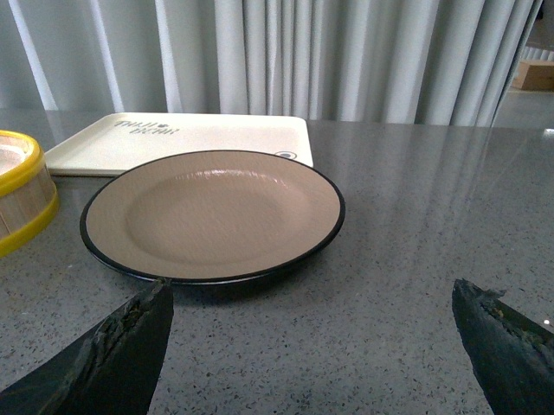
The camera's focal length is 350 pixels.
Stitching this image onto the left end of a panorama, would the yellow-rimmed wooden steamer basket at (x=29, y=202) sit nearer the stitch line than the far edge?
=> no
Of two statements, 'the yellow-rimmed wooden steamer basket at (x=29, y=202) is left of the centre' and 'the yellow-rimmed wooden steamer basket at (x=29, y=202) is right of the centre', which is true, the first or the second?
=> the first
